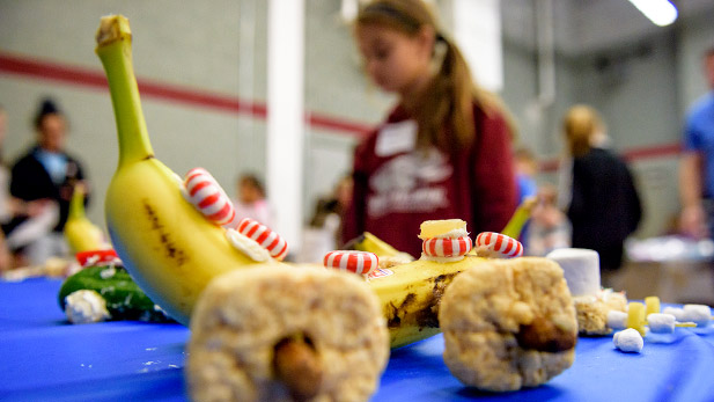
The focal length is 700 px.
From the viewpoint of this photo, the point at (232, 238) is 26.9 cm away.
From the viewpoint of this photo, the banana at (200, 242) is 26.6 cm away.
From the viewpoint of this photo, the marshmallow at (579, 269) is 33.9 cm away.
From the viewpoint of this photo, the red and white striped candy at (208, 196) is 26.7 cm away.
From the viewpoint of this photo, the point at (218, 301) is 21.6 cm away.
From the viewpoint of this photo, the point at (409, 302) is 28.7 cm away.
